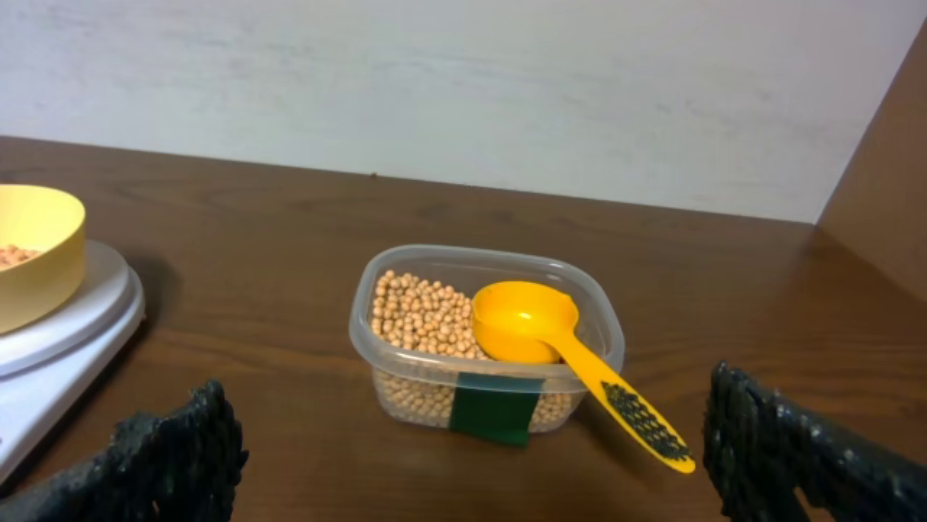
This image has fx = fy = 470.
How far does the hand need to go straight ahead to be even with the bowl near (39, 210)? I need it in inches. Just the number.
8.6
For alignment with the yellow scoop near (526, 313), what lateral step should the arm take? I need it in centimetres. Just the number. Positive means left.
-4.1
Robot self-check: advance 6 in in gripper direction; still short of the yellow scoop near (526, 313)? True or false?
true
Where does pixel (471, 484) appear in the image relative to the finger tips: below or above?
below
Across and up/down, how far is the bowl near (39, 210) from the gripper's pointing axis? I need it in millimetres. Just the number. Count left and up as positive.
[277, -28]
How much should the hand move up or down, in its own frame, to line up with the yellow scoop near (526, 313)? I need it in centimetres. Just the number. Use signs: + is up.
-8.3
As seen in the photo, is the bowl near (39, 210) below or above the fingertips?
above
